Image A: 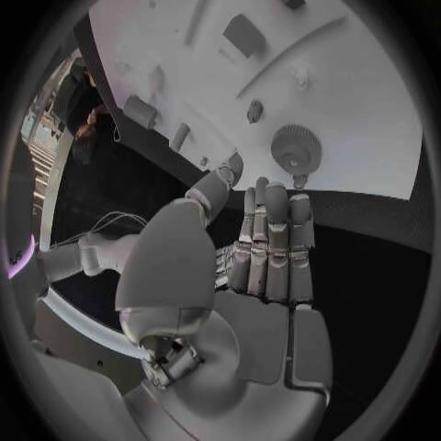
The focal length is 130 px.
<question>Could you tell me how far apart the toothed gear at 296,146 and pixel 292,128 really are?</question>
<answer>roughly 1.6 cm</answer>
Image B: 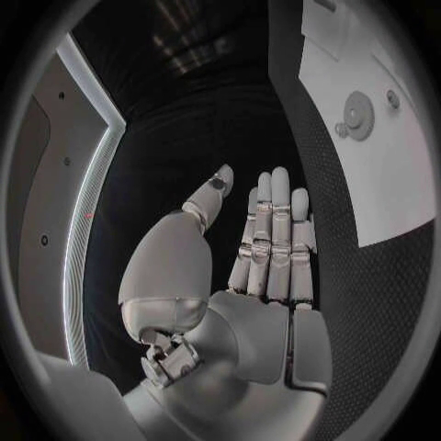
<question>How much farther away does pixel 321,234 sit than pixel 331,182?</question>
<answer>roughly 5.3 cm</answer>
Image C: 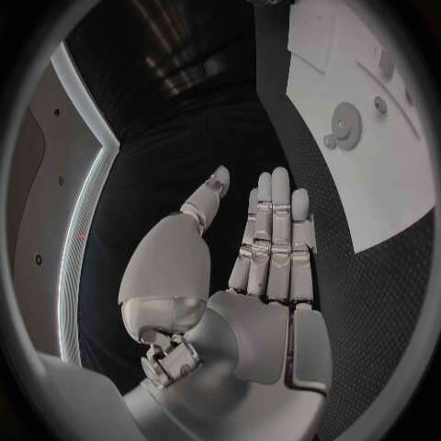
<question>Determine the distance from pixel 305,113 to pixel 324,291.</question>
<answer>roughly 34.5 cm</answer>
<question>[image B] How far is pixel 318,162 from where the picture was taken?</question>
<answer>roughly 24.7 cm</answer>
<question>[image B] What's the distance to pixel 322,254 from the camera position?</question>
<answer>roughly 25.0 cm</answer>
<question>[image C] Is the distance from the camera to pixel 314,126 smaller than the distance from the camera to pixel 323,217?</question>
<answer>yes</answer>
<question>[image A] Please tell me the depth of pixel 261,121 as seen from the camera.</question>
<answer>roughly 12.1 cm</answer>
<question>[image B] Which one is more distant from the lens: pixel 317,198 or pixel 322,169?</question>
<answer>pixel 317,198</answer>
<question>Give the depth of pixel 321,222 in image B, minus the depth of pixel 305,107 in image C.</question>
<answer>5.0 cm</answer>
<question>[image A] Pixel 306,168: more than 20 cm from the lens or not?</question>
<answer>no</answer>
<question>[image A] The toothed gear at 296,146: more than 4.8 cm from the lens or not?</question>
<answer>yes</answer>
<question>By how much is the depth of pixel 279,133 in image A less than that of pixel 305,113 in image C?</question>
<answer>10.0 cm</answer>
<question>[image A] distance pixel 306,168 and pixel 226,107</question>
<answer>roughly 10.9 cm</answer>
